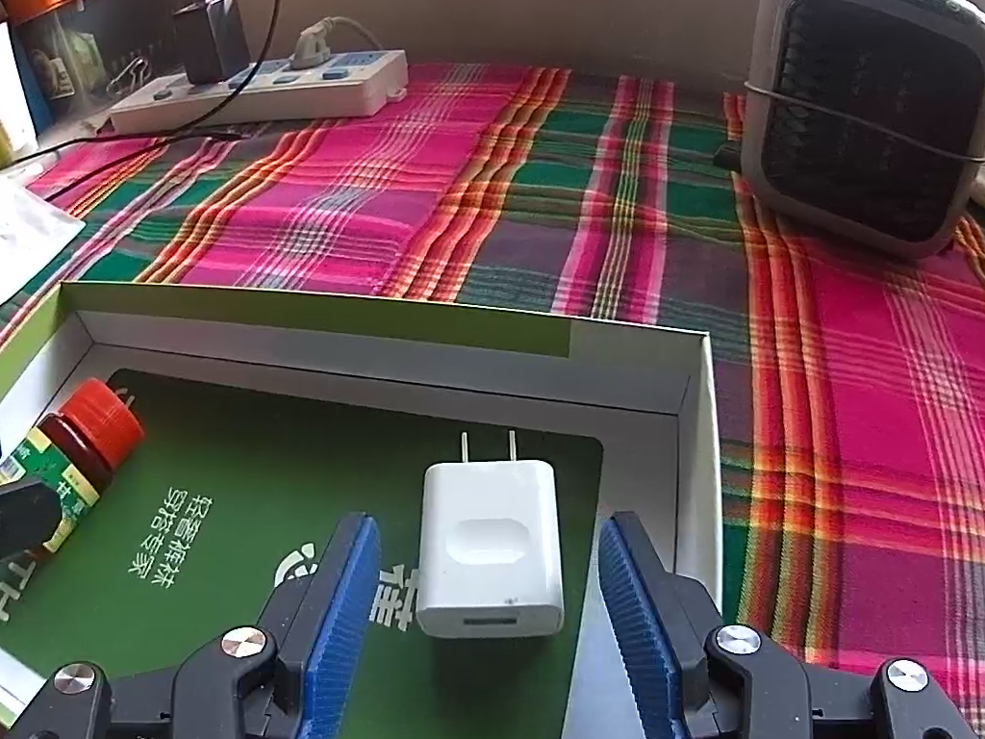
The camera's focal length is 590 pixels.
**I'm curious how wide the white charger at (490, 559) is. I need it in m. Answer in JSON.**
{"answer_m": 0.031}

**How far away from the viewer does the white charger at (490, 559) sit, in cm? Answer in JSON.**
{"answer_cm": 12.8}

